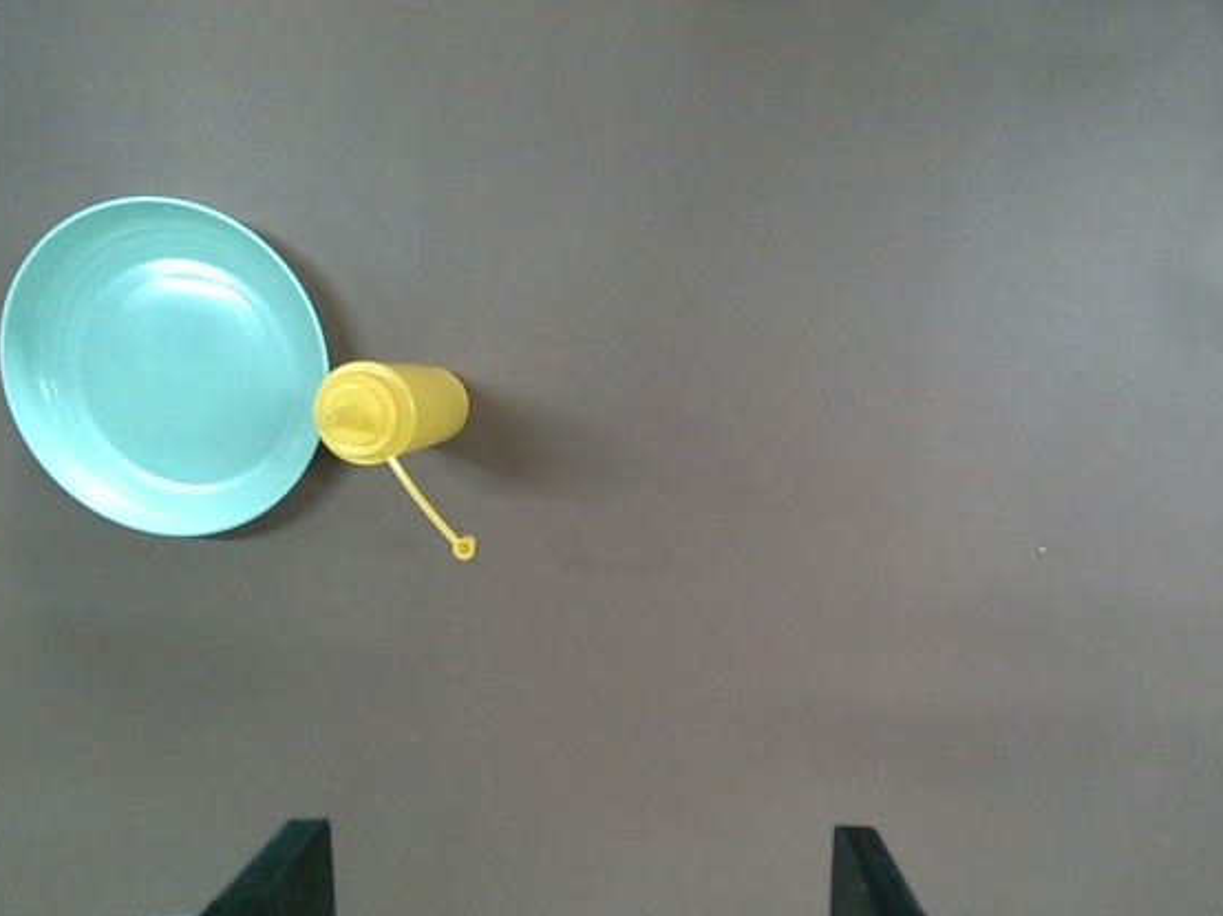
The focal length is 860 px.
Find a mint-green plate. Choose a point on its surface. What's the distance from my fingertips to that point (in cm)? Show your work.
Where the fingertips would meet: at (589, 844), depth ≈ 16.4 cm
Mint-green plate: at (162, 341), depth ≈ 52.1 cm
Forward = object depth - fingertip depth = 52.1 - 16.4 = 35.7 cm
Right of the fingertips ≈ -28.6 cm
Down from the fingertips ≈ -17.8 cm
Straight-line distance = √(forward² + right² + down²) = √(35.7² + (-28.6)² + (-17.8)²) = 49.1 cm
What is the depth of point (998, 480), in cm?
53.3
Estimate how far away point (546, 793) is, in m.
0.578
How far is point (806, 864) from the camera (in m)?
0.585
